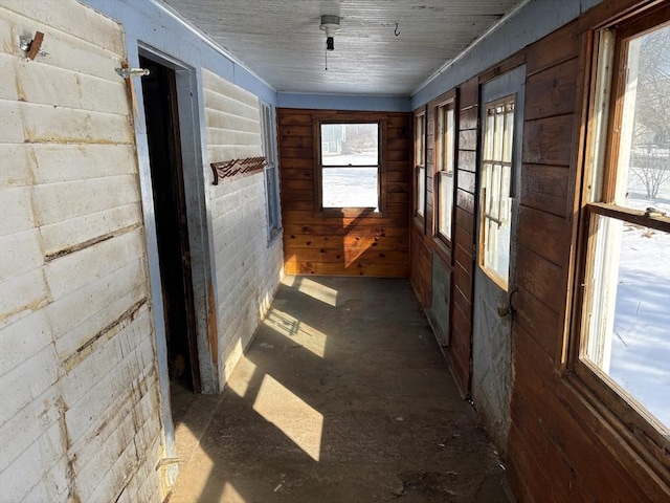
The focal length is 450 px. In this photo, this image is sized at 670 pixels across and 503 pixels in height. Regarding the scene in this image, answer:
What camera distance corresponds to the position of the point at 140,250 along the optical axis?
2.04 meters

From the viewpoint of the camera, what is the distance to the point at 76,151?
5.19 feet

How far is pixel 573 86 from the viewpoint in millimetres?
1654

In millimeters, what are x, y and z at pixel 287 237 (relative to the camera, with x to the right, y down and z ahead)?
(-662, -196, 6320)

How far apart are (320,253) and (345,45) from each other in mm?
3595

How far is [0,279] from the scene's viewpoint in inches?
48.1

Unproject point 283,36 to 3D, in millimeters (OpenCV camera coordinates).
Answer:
(-320, -1328, 2807)

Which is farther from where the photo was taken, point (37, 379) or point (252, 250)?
point (252, 250)

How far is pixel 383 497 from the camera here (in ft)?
7.66

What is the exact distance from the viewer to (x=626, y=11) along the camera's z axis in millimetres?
1328

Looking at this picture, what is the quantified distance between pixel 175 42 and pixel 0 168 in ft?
4.99

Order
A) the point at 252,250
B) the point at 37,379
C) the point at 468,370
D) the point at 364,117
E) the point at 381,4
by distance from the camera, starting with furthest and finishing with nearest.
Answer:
the point at 364,117
the point at 252,250
the point at 468,370
the point at 381,4
the point at 37,379

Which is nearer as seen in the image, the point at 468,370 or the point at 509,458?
the point at 509,458

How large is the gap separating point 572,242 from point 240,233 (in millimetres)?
2778

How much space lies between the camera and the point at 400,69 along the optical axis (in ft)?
13.1

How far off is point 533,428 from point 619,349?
755 mm

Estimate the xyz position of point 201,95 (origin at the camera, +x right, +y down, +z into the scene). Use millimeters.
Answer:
(-855, -996, 2912)

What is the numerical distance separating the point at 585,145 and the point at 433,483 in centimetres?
185

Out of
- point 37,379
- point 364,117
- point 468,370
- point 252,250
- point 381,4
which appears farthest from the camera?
point 364,117

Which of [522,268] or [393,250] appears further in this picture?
[393,250]

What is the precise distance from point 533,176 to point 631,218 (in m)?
0.72

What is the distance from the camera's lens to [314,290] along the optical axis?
578cm

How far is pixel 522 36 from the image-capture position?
2.16 meters
